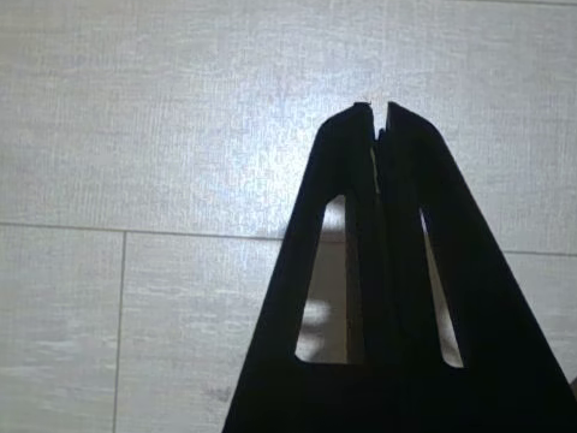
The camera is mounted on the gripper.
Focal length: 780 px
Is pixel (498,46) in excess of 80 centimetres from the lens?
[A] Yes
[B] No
[B]
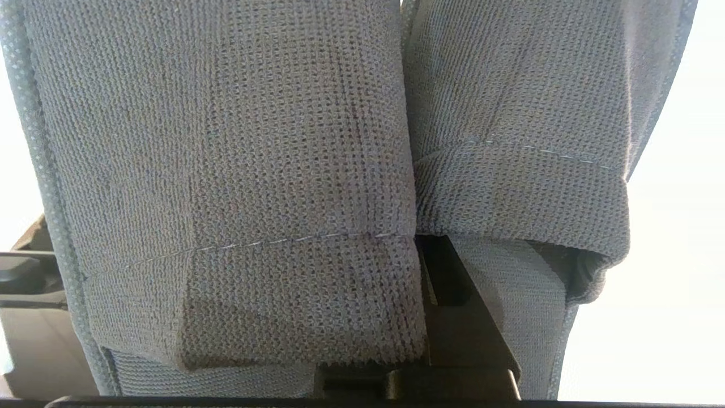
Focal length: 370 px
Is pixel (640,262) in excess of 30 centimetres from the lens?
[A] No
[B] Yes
[B]
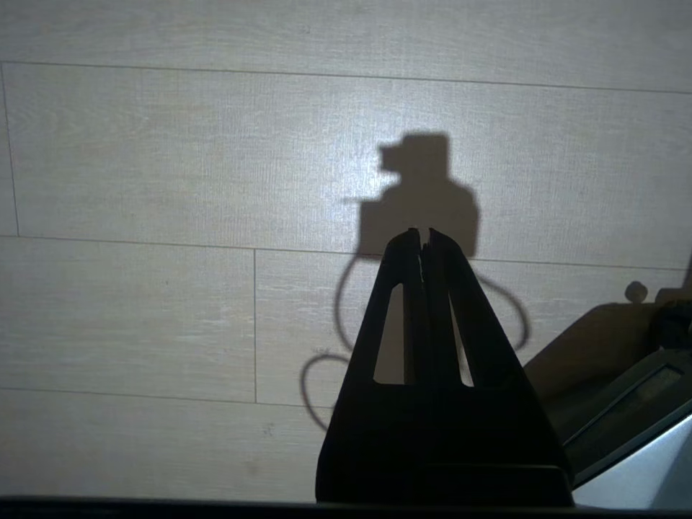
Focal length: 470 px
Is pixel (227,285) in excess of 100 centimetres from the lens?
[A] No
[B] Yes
[A]
